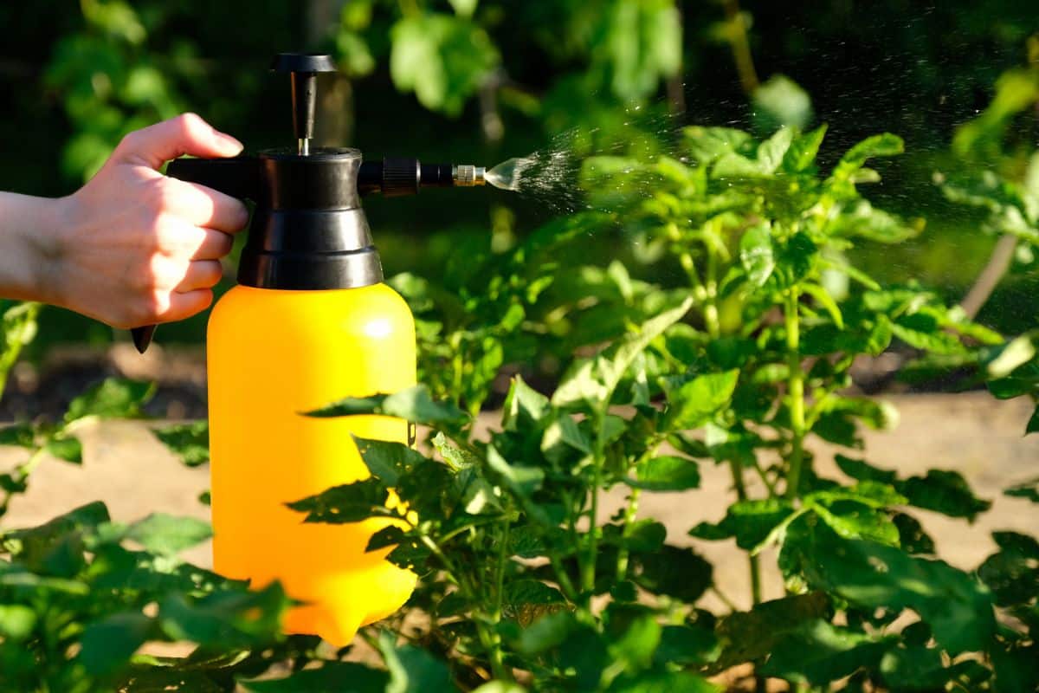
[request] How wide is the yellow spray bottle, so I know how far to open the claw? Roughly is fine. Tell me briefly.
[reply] Somewhere near 6 inches.
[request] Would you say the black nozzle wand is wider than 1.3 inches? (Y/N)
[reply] N.
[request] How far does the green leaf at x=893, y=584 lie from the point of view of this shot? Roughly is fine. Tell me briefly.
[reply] 33 inches.
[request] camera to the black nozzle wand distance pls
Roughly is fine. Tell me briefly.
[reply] Approximately 41 inches.
